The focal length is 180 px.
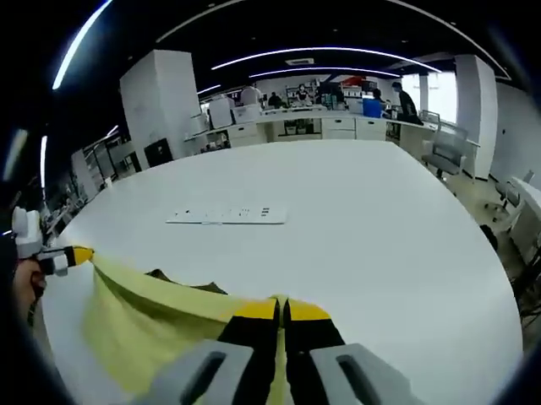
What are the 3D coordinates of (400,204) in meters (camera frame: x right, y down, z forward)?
(0.241, -0.025, 0.294)

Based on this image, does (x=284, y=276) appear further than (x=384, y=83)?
No

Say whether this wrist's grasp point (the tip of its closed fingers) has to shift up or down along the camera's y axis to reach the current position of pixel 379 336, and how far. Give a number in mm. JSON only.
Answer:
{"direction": "down", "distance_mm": 68}

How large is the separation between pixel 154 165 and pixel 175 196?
2314mm

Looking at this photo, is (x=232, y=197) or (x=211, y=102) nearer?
(x=232, y=197)

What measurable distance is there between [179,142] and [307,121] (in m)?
3.068

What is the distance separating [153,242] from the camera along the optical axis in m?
0.309

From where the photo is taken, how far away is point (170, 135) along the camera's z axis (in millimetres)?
2011

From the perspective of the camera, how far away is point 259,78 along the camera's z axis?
173.68 inches

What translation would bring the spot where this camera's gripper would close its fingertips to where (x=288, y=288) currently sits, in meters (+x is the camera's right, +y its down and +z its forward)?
(0.000, 0.032, 0.076)

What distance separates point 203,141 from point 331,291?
3075 mm

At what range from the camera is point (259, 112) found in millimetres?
1966

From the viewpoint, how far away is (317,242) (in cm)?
25.7

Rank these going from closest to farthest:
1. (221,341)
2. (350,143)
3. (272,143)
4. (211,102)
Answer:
(221,341), (350,143), (272,143), (211,102)

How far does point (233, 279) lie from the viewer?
0.734ft

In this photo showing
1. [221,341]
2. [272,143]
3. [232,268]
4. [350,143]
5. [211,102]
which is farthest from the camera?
[211,102]

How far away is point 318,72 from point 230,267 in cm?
623.3

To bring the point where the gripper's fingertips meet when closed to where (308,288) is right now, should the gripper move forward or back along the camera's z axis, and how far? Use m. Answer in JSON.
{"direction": "forward", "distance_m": 0.072}

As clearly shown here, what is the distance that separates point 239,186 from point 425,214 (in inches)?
17.08

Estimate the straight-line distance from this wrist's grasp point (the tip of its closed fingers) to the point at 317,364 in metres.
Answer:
0.080

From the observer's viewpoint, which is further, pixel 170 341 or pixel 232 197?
pixel 232 197

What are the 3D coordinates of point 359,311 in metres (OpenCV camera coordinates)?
(0.089, 0.104, 0.162)

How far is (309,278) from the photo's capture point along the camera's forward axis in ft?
0.691

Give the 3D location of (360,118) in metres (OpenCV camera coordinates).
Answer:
(0.944, -1.149, 1.679)

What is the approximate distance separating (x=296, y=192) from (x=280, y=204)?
53 millimetres

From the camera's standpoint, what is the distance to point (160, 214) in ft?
1.309

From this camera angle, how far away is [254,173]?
0.499m
